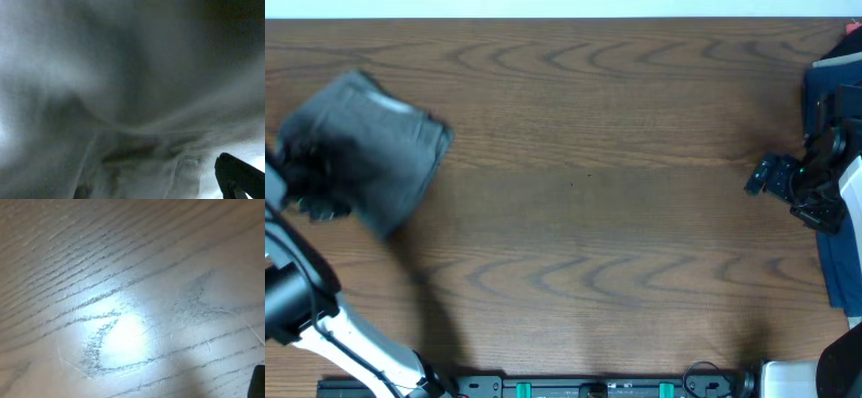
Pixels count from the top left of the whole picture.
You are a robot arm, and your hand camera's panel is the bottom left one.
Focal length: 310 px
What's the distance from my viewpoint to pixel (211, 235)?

about 21.7 cm

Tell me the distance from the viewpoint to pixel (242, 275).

about 23.1 cm

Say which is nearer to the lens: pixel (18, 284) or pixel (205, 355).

pixel (18, 284)

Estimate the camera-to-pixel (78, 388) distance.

about 27.1 cm

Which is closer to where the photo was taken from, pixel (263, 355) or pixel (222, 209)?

pixel (222, 209)

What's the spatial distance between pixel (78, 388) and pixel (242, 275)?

about 16.0 cm

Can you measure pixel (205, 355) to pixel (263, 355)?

about 4.5 cm

